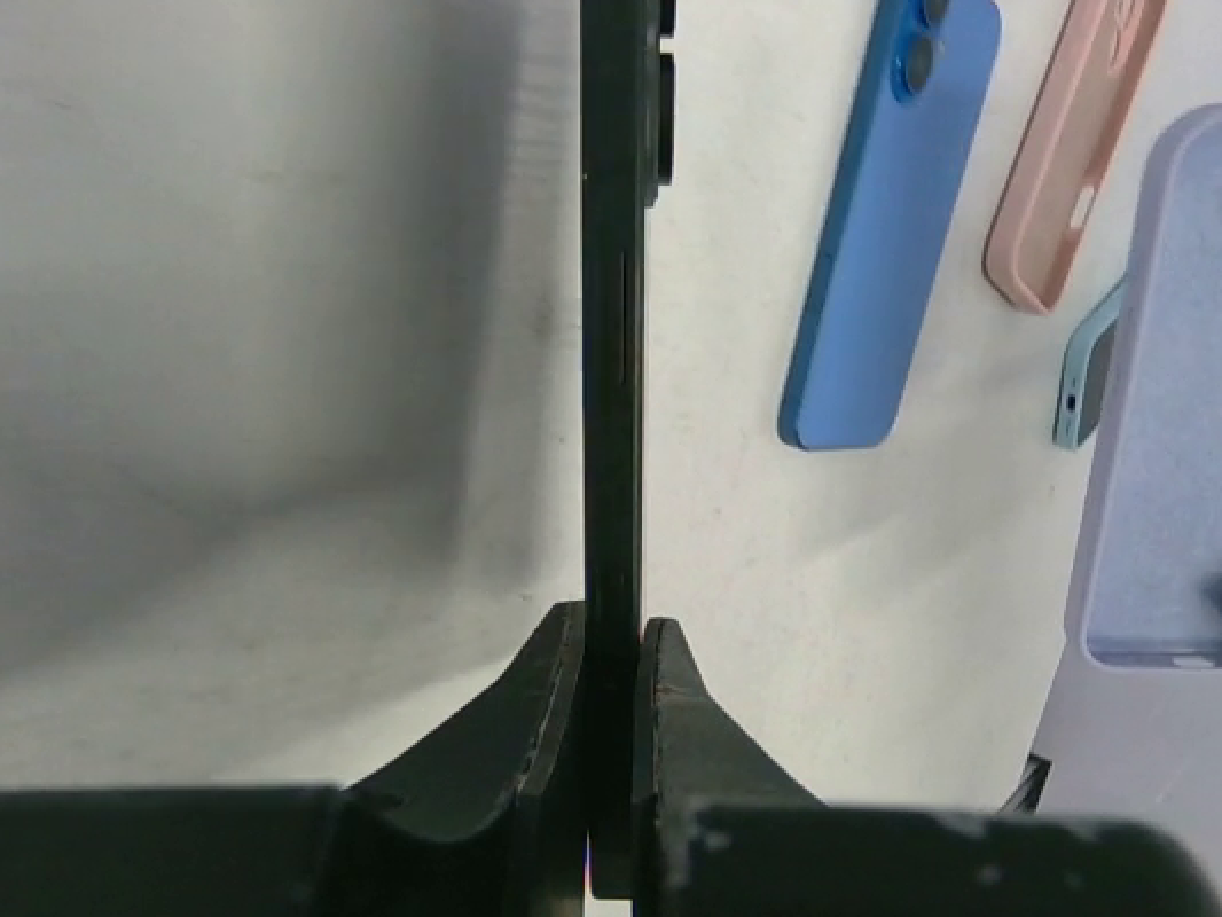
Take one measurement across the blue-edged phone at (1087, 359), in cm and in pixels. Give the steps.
Real size ≈ 7.9 cm
Endpoints: (1070, 449), (1097, 307)
Size in pixels = √((1097 − 1070)² + (449 − 307)²) = 145 px
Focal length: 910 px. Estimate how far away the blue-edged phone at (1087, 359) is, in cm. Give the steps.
Distance from the camera = focal length × real size / size in pixels = 910 × 7.9 / 145 = 49.6 cm
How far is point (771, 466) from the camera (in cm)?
28.7
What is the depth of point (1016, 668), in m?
0.65
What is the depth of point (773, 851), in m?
0.03
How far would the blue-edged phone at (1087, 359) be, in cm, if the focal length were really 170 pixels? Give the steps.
Distance from the camera = focal length × real size / size in pixels = 170 × 7.9 / 145 = 9.3 cm
